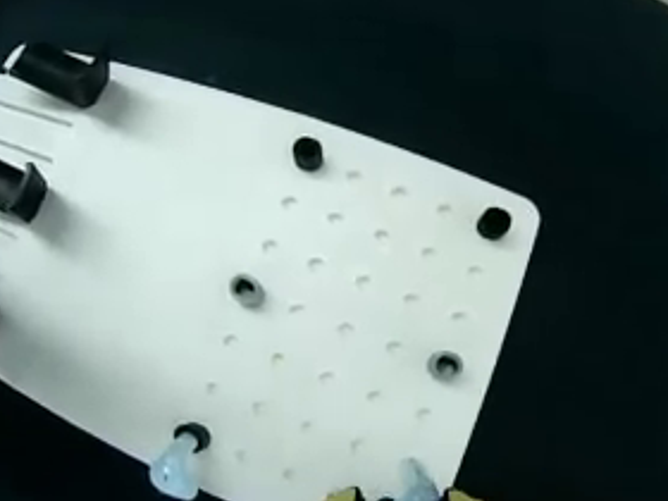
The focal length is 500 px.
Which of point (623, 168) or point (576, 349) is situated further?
point (623, 168)

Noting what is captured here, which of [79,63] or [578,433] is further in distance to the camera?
[79,63]

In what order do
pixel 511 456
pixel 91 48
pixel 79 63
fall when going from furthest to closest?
pixel 91 48
pixel 79 63
pixel 511 456

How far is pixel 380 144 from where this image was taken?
212 millimetres

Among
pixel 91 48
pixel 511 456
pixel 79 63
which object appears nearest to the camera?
pixel 511 456

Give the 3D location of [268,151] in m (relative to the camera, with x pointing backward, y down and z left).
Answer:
(-0.213, -0.043, 0.029)

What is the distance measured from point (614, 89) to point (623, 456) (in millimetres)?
188

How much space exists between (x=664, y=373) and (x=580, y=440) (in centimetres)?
5.4

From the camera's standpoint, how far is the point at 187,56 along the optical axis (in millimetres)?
238

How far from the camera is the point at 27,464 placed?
188mm

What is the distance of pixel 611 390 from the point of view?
0.189m

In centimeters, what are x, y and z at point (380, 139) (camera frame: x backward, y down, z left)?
(-22.2, -5.0, -2.0)

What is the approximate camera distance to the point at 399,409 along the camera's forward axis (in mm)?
184

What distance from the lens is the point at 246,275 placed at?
18.8 cm

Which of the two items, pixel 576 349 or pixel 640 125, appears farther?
pixel 640 125

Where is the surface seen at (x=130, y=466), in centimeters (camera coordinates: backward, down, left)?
(-18.7, 8.8, 8.9)

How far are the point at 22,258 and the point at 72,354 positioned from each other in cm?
5.4

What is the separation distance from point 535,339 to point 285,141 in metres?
0.136

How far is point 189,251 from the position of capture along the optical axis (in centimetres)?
20.2

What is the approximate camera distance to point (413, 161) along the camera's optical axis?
0.209 metres

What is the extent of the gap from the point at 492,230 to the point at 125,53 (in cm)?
20.8

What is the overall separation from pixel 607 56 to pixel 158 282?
25.5 centimetres

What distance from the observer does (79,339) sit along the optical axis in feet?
0.638
